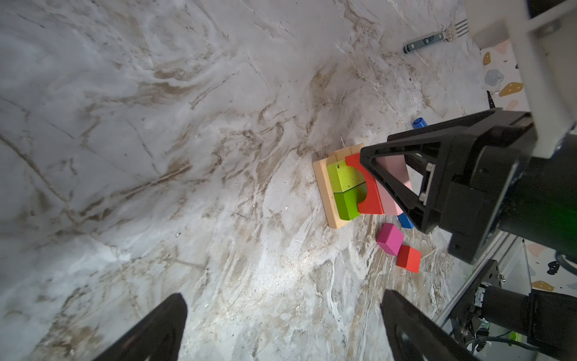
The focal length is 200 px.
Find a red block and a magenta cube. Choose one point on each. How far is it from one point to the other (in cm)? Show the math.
Red block: at (409, 256), depth ≈ 28.9 cm
Magenta cube: at (391, 237), depth ≈ 27.3 cm
Gap across the image ≈ 4.5 cm
Depth gap = 28.9 − 27.3 = 1.6 cm
Total distance = √(gap across the image² + depth gap²) = √(4.5² + 1.6²) = 4.8 cm
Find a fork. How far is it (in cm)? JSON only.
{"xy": [455, 30], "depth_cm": 39.5}
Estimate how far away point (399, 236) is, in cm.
28.0
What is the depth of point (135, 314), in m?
0.153
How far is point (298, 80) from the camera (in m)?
0.231
